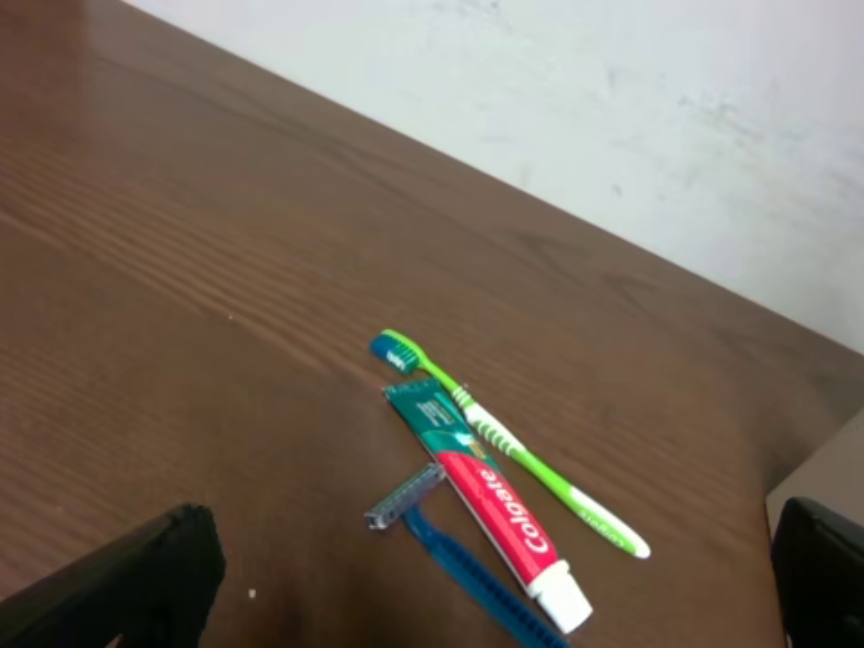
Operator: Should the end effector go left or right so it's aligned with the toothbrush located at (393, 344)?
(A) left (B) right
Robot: A
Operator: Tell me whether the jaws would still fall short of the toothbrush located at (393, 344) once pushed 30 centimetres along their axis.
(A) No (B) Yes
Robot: A
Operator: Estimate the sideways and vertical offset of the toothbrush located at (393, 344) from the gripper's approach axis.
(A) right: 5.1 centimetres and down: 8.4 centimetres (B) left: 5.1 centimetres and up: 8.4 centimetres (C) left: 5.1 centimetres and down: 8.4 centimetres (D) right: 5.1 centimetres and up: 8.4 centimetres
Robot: C
